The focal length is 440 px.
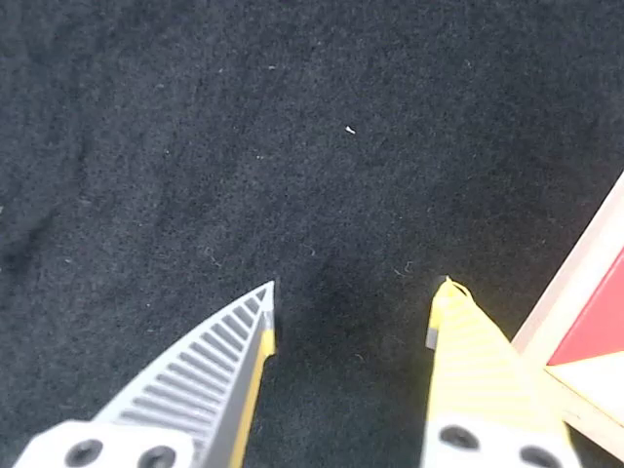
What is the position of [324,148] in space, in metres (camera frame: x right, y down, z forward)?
(0.008, -0.027, 0.149)

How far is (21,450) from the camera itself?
5.67 inches

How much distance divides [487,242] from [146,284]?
0.12m

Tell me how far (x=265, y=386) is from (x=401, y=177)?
8.4 cm

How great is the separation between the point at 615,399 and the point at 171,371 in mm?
155

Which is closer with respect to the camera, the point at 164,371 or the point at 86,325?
the point at 164,371

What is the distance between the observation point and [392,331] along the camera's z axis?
0.499 feet

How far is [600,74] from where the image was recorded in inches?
6.07

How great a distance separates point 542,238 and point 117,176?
0.14 m

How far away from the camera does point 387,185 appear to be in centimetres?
15.1

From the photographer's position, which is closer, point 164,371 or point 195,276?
point 164,371

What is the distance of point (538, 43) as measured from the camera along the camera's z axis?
15.2 cm

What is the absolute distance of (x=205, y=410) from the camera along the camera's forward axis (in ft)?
0.29

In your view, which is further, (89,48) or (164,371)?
(89,48)

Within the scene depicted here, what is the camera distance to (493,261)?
154mm

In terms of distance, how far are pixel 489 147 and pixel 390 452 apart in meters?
0.11

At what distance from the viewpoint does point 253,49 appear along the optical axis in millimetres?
147

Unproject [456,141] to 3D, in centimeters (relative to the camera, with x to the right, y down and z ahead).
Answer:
(5.3, -3.0, 15.2)

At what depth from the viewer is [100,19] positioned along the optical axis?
144 millimetres

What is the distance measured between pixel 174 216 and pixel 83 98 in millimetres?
47

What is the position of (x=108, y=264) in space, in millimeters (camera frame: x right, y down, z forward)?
(-63, 12, 145)
